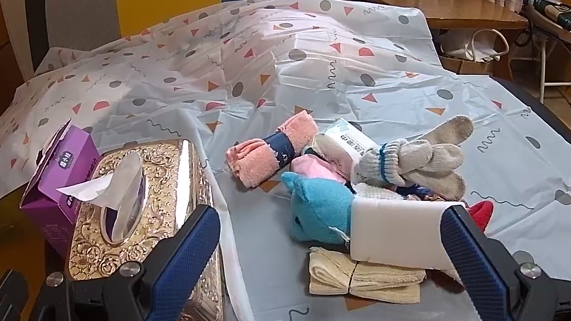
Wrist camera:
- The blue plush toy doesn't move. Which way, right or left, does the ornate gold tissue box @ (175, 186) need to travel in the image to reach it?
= right
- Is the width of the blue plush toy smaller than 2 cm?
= nope
